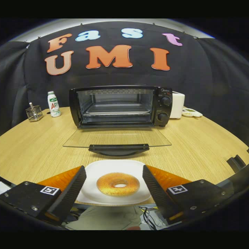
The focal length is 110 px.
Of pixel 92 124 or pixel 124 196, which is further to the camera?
pixel 92 124

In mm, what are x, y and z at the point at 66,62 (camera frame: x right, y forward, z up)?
(-472, 728, 625)

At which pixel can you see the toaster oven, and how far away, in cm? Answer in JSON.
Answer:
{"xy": [120, 106], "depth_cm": 51.4}

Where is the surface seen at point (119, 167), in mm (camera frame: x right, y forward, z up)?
(-10, 247, -115)

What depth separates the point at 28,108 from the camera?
0.501 metres

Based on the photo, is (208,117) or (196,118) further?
(208,117)

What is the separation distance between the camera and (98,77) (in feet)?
2.721

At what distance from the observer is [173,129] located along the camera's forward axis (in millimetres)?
453

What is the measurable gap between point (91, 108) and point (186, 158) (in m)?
0.421

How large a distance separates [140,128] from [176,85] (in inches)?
27.22

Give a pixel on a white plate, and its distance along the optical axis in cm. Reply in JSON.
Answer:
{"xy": [105, 169], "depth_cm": 23.9}

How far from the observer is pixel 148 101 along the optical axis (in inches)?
17.33

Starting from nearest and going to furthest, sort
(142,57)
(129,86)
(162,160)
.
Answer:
(162,160) < (129,86) < (142,57)

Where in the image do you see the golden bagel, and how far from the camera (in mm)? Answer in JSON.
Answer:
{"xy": [118, 184], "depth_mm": 202}

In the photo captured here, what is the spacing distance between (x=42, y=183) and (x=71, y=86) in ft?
3.218

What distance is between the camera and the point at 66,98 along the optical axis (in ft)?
3.015

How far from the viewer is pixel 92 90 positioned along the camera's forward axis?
36.0 cm

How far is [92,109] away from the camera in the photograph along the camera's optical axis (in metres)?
0.445

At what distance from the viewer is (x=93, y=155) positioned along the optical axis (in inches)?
11.53

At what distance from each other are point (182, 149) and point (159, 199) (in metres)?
0.275
